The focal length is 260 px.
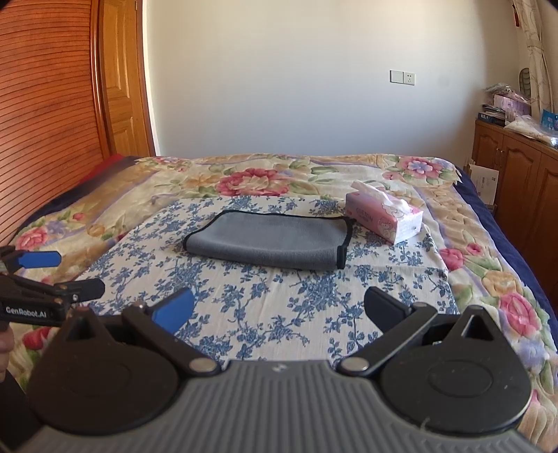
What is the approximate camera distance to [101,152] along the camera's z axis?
3.051 ft

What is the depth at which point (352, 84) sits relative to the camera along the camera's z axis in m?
1.456

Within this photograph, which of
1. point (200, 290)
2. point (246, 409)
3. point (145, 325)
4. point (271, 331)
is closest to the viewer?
point (246, 409)

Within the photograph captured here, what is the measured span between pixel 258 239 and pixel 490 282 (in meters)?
0.477

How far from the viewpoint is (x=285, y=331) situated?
309 mm

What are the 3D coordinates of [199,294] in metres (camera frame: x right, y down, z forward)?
(-0.124, 0.102, 0.374)

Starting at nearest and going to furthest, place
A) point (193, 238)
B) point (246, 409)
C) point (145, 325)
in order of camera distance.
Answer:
point (246, 409) < point (145, 325) < point (193, 238)

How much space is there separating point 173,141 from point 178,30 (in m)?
0.951

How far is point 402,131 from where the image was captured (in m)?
1.529

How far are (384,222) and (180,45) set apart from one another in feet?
6.497

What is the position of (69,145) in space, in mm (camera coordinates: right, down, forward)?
(-851, -334, 745)

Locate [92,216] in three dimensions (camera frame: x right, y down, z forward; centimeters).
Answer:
(-59.5, -3.5, 66.1)

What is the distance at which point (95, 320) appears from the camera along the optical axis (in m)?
0.066

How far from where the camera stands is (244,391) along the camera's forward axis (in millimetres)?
47

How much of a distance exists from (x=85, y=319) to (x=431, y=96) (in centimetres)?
191.3

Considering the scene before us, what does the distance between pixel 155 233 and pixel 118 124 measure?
1.505 meters

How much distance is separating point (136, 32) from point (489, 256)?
248.8cm

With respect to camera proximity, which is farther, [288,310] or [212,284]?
[212,284]

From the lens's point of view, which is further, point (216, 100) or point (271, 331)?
point (216, 100)

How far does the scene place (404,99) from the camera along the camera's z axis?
1.418 meters

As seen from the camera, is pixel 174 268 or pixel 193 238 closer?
pixel 174 268

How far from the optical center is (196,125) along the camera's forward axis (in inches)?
72.25

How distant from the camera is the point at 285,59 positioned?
146.2 centimetres
